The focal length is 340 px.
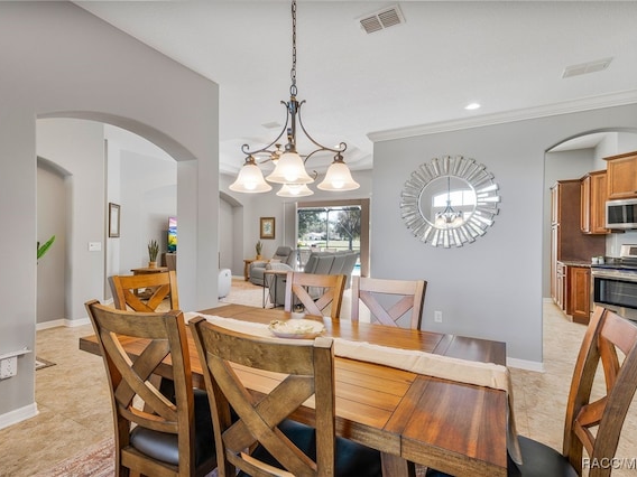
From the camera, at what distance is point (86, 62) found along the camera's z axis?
2.28m

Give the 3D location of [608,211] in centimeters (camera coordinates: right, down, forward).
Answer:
(379, -36, 464)

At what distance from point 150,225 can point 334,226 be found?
4.40 metres

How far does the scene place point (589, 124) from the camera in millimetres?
3357

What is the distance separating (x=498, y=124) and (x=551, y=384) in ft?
8.46

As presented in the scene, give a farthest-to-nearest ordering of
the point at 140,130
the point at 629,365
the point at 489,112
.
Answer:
the point at 489,112
the point at 140,130
the point at 629,365

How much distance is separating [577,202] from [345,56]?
5.27 metres

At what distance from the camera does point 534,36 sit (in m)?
2.38

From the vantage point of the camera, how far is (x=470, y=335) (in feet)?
12.6

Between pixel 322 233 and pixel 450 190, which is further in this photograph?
pixel 322 233

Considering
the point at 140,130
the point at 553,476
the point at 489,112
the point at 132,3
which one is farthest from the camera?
the point at 489,112

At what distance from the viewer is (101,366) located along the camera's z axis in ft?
10.5

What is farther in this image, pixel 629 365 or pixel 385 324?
pixel 385 324

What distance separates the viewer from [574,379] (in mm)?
1347

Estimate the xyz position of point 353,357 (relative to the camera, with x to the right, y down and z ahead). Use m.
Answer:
(0.15, 0.50, 1.44)

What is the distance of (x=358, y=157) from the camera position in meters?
7.45

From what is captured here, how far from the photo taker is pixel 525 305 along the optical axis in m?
3.59

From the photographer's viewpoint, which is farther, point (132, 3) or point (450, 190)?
point (450, 190)

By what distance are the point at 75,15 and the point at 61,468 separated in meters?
2.76

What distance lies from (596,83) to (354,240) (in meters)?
6.09

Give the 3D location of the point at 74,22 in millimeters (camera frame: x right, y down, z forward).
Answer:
(-1618, -1429, 2213)

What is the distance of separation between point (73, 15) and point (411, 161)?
3408mm

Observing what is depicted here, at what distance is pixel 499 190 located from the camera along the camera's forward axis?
3.70 meters
